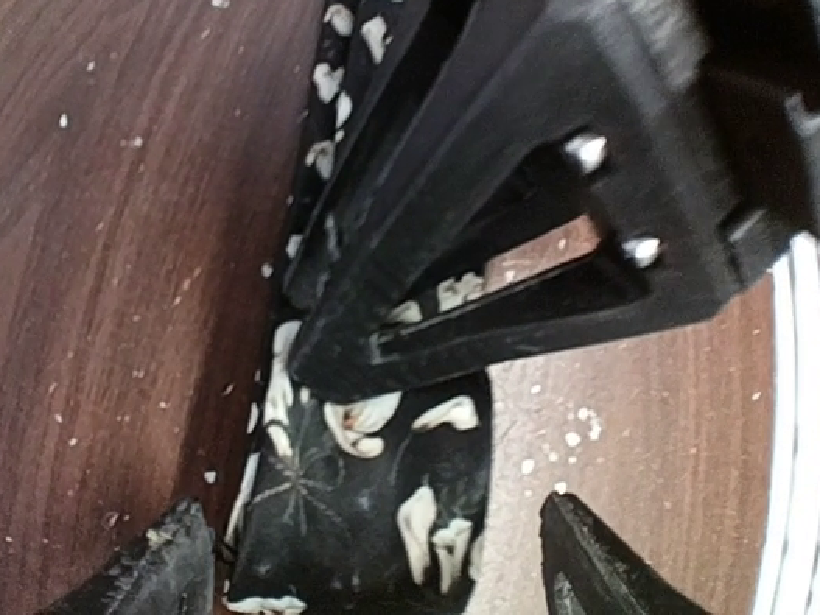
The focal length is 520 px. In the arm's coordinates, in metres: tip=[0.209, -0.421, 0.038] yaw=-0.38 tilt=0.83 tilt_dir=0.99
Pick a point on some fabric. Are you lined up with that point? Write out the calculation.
Fabric: at (358, 517)
Going straight down, the gripper lands at: (367, 518)
Error right in the image: about -0.002 m
Error up in the image: about 0.000 m
Image right, in the arm's axes = (cos(yaw), sin(yaw)) = (cos(-0.38), sin(-0.38)) = (0.929, -0.371)
Image up, in the arm's axes = (-sin(yaw), cos(yaw)) = (0.371, 0.929)
Move = error right * image right + error up * image up = -0.002 * (0.929, -0.371) + 0.000 * (0.371, 0.929) = (-0.002, 0.001) m
Target = tip + move = (0.209, -0.421) + (-0.002, 0.001) = (0.207, -0.420) m
Length of the move = sqrt((-0.002)^2 + 0.001^2) = 0.002 m
Lined up (within 0.02 m)? 0.002 < 0.02, so yes
